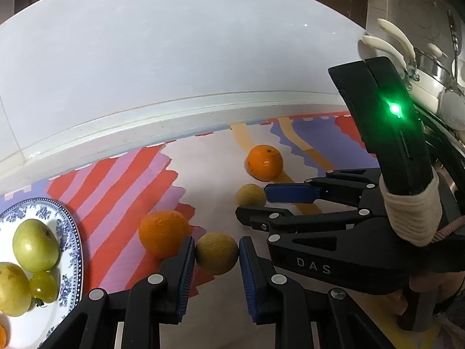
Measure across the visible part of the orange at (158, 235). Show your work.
Physical span ≈ 3.8 cm
Opposite edges: (140, 242), (189, 225)
Apparent span = √((189 − 140)² + (242 − 225)²) = 52 px
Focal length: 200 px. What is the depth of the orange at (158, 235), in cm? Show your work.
Distance from the camera = focal length × physical span ÷ apparent span = 200 × 3.8 ÷ 52 = 14.6 cm
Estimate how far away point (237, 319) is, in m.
0.121
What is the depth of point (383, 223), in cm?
7.6
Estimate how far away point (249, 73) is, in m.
0.249
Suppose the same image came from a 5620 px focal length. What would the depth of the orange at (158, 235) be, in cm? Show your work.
Distance from the camera = focal length × physical span ÷ apparent span = 5620 × 3.8 ÷ 52 = 410.7 cm
